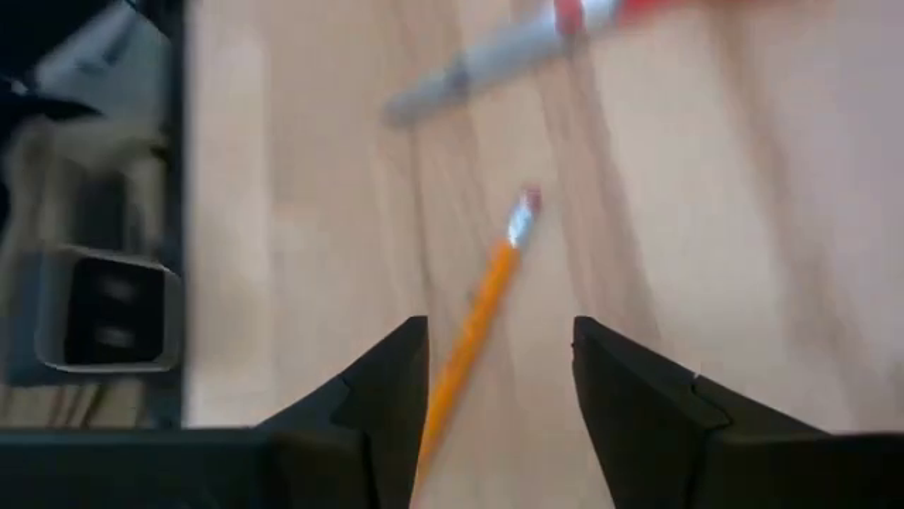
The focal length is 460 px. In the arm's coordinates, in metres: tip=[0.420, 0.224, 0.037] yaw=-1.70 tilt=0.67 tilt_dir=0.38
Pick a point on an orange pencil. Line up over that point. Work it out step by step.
Orange pencil: at (486, 289)
Spot straight below the gripper: (536, 341)
Error right in the picture: about -0.016 m
Error up in the picture: about 0.018 m
Picture right, in the arm's axes = (cos(yaw), sin(yaw)) = (cos(-1.70), sin(-1.70)) = (-0.129, -0.992)
Picture up, in the arm's axes = (-sin(yaw), cos(yaw)) = (0.992, -0.129)
Move = error right * picture right + error up * picture up = -0.016 * (-0.129, -0.992) + 0.018 * (0.992, -0.129) = (0.020, 0.014) m
Goal = tip + move = (0.420, 0.224) + (0.020, 0.014) = (0.440, 0.238) m
Length of the move = sqrt(0.020^2 + 0.014^2) = 0.024 m
Lined up before the move (within 0.02 m)? 0.024 >= 0.02, so no
